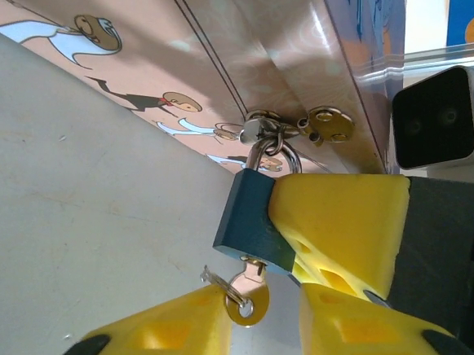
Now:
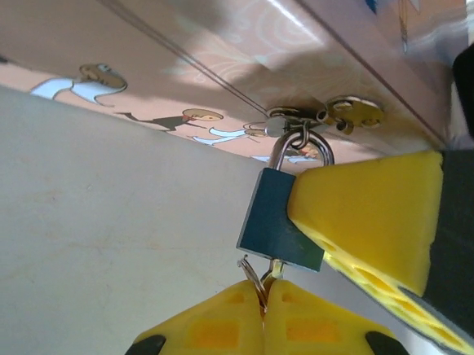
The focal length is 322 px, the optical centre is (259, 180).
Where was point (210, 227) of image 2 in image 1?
[170, 203]
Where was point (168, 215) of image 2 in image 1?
[133, 183]
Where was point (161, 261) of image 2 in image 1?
[120, 228]
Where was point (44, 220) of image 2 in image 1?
[10, 161]
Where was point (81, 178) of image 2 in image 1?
[54, 126]
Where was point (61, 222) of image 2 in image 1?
[28, 168]
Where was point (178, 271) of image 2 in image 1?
[134, 241]
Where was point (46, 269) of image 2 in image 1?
[3, 215]
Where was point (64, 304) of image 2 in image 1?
[17, 256]
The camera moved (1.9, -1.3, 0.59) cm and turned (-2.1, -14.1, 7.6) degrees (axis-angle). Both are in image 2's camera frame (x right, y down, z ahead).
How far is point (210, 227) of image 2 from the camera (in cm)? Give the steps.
Match in image 1: (170, 203)
Lens distortion: small
Corrected for the turn = (170, 203) rotated by (2.1, 14.1, -7.6) degrees = (254, 197)
Disparity in x = 254 - 210 = 44 px
Pixels from centre = 254 - 259 = -5 px
Depth = (focal length * move right - pixels from centre * move ahead) / disparity = (322 * 1.9 - (-5) * 0.59) / 44 = (611.8 - (-2.95)) / 44 = 614.75 / 44 = 14.0 cm
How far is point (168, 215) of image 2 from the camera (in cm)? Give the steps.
Match in image 1: (133, 183)
Lens distortion: small
Corrected for the turn = (133, 183) rotated by (2.1, 14.1, -7.6) degrees = (218, 182)
Disparity in x = 218 - 168 = 50 px
Pixels from centre = 218 - 259 = -41 px
Depth = (focal length * move right - pixels from centre * move ahead) / disparity = (322 * 1.9 - (-41) * 0.59) / 50 = (611.8 - (-24.19)) / 50 = 635.99 / 50 = 12.7 cm
